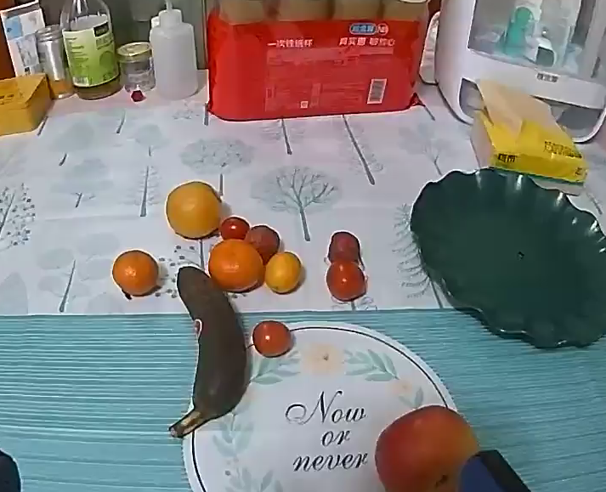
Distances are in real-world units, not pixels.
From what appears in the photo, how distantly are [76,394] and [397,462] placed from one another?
242 mm

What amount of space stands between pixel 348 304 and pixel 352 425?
11.7 centimetres

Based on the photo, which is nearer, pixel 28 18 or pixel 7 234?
pixel 7 234

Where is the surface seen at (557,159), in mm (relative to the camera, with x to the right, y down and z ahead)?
(311, -111, 579)

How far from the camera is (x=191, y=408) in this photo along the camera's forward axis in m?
0.36

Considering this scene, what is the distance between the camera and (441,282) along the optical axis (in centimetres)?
47.7

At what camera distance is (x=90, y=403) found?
357 mm

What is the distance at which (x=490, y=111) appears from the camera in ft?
1.98

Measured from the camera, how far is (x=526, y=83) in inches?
24.94

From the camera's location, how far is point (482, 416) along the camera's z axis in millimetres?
374

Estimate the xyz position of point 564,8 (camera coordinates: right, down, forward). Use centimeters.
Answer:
(38.0, -34.4, 62.6)

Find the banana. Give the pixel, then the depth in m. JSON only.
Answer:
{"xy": [217, 347], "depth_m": 0.376}

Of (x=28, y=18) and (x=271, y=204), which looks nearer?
(x=271, y=204)

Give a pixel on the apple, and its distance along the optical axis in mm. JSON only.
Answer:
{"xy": [425, 455], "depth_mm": 292}

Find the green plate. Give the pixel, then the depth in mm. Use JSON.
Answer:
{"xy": [521, 253], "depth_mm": 508}

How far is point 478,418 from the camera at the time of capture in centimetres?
37.3

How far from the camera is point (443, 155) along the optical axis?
64.4 centimetres

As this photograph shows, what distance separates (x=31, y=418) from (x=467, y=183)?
0.49m

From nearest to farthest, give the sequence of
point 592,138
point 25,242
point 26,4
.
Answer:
point 25,242
point 26,4
point 592,138

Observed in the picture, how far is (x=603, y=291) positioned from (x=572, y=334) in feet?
0.28
